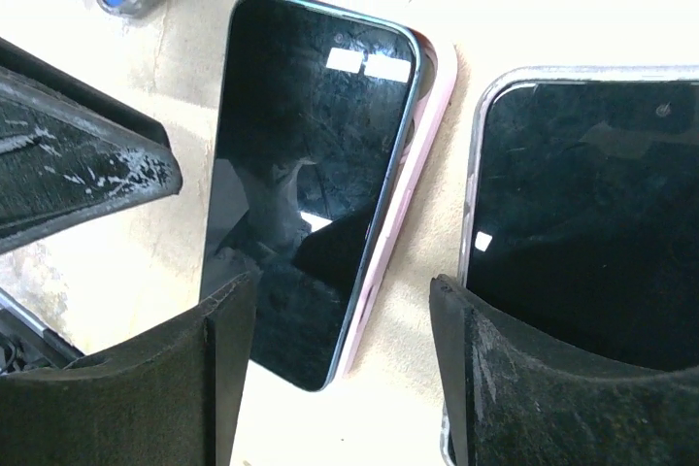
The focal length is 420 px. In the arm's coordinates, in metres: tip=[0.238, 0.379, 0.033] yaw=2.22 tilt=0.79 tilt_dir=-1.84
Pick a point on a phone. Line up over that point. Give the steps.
Phone: pixel (323, 63)
Where the gripper would land: (353, 276)
Offset right in the image ~ -0.009 m
Offset up in the image ~ 0.073 m
Image right, in the arm's axes = (cos(yaw), sin(yaw)) = (cos(2.22), sin(2.22)) = (-0.605, 0.797)
Image up, in the arm's axes = (-sin(yaw), cos(yaw)) = (-0.797, -0.605)
Move = offset right * image right + offset up * image up = -0.009 * (-0.605, 0.797) + 0.073 * (-0.797, -0.605) = (-0.053, -0.051) m
Target = tip + move = (0.238, 0.379) + (-0.053, -0.051) = (0.185, 0.328) m
Distance to move = sqrt((-0.053)**2 + (-0.051)**2) = 0.074 m
Lined up to begin with (within 0.02 m)? 0.074 >= 0.02, so no
